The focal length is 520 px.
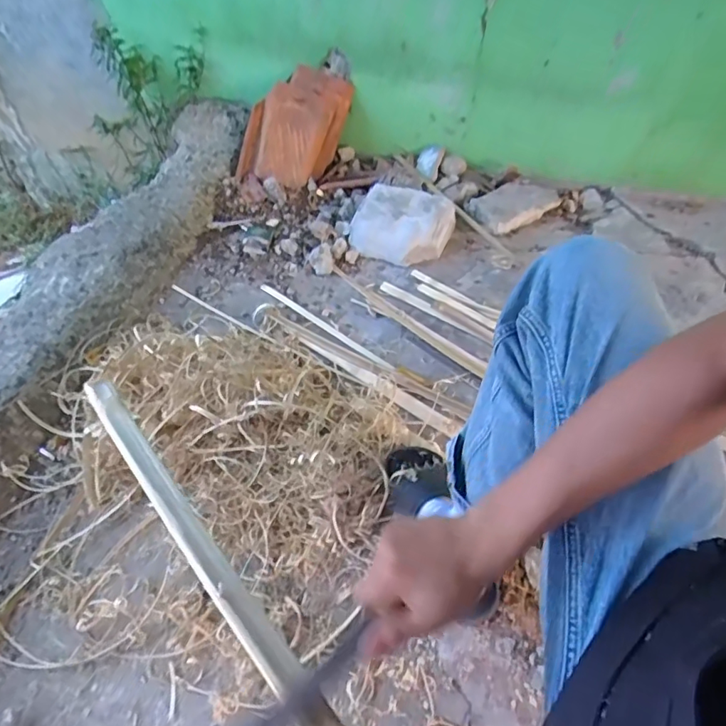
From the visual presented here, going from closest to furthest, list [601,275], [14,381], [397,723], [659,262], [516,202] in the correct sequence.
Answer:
[601,275]
[397,723]
[14,381]
[659,262]
[516,202]

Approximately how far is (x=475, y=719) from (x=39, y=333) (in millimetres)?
1038

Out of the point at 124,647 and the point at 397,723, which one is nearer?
the point at 397,723

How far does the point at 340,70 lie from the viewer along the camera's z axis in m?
1.549

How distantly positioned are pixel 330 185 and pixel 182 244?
0.468 meters

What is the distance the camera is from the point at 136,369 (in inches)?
39.70

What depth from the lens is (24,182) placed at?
2310 mm

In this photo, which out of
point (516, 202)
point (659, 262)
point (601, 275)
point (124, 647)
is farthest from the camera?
point (516, 202)

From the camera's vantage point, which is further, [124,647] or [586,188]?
[586,188]

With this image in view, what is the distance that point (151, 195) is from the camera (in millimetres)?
1450

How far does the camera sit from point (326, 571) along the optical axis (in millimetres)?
794

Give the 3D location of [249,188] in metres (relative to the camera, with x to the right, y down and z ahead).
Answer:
(-0.328, -0.505, 1.515)

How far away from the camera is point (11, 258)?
2.019 metres

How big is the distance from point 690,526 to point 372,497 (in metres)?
0.527

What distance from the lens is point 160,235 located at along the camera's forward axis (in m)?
1.343

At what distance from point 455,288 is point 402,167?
0.519 meters

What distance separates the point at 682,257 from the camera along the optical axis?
48.75 inches

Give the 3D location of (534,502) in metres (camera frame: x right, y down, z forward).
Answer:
(0.133, 0.108, 0.406)

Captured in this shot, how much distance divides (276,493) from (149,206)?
94.5 centimetres

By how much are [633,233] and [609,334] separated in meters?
1.012

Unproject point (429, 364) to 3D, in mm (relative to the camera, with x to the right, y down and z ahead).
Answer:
(137, 4, 1082)

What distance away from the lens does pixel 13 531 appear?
0.871 metres

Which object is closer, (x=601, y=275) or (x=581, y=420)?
(x=581, y=420)
